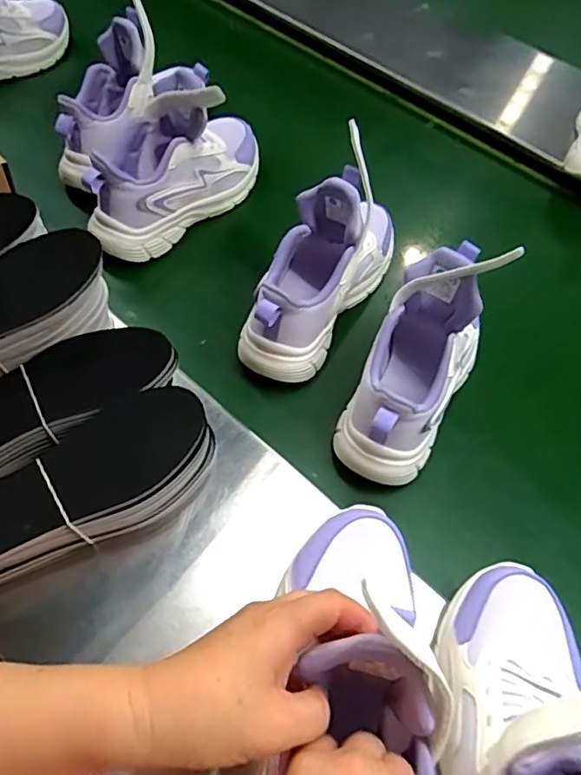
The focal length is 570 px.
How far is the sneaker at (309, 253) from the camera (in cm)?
54.0
